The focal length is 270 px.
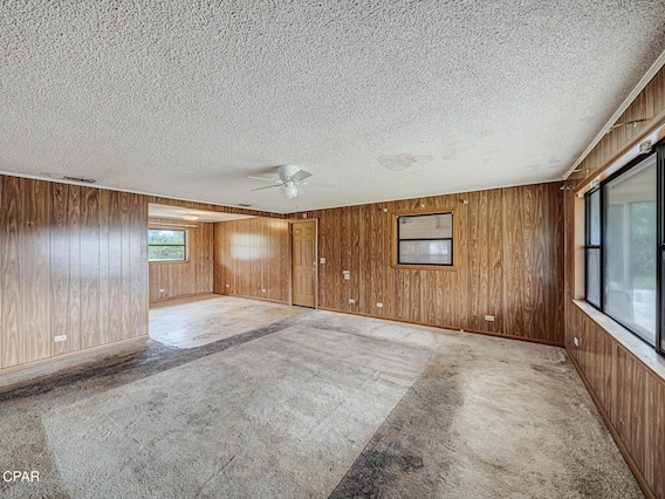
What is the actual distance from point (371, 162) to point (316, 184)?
1.11 meters

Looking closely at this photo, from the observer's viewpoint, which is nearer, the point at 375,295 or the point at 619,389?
the point at 619,389

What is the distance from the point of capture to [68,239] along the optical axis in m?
3.73

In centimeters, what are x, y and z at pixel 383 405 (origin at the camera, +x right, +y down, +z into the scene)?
(46, 140, 246)

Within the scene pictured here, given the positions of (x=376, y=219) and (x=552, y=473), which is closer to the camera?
(x=552, y=473)

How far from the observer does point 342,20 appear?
1.15m

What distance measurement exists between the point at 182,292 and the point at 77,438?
22.1ft

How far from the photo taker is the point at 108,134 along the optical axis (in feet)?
7.27

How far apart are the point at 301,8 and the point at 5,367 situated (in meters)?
4.88

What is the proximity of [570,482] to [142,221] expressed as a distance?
5.64 meters

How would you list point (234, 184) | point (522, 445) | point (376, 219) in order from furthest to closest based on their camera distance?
point (376, 219) → point (234, 184) → point (522, 445)

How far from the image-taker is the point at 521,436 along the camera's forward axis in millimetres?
2051

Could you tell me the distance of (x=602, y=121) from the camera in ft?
7.02

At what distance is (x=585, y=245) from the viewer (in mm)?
3187

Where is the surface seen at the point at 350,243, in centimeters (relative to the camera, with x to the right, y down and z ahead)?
(40, -14, 606)

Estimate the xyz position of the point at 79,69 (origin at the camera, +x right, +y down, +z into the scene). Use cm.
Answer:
(-131, -93, 141)

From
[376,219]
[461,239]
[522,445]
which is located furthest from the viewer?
[376,219]

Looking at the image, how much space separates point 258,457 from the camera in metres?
1.85

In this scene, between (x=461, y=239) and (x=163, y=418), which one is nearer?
(x=163, y=418)

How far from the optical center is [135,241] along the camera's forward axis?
14.4 ft

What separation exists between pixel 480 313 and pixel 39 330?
6.24 metres

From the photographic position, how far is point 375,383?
2873mm

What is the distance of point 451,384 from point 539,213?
9.63 feet
